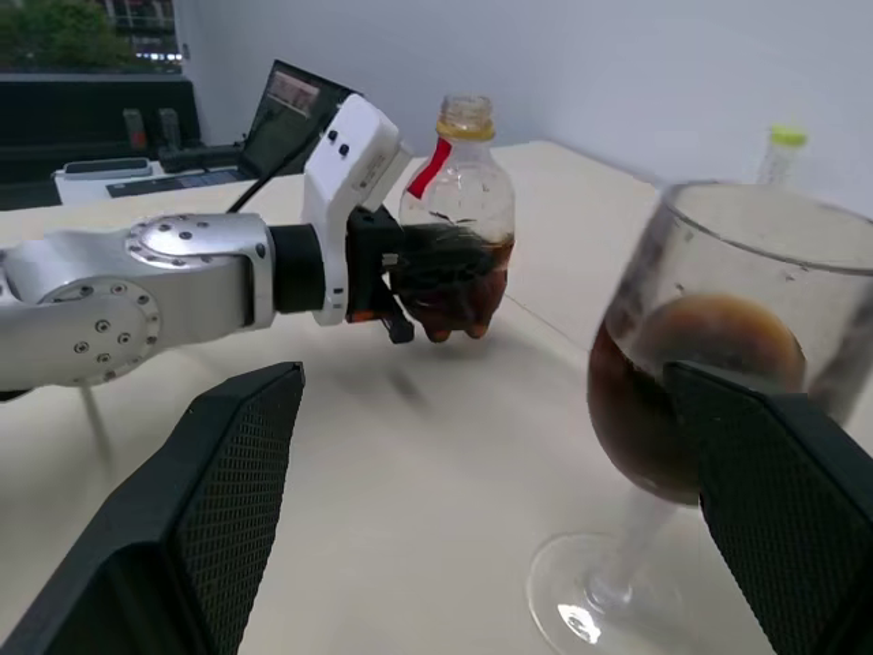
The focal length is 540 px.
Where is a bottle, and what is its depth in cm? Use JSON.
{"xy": [459, 198], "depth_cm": 31.9}
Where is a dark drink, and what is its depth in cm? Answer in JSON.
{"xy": [450, 273], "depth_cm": 32.8}
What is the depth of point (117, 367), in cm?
25.0
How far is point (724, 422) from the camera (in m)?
0.084
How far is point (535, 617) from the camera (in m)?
0.221
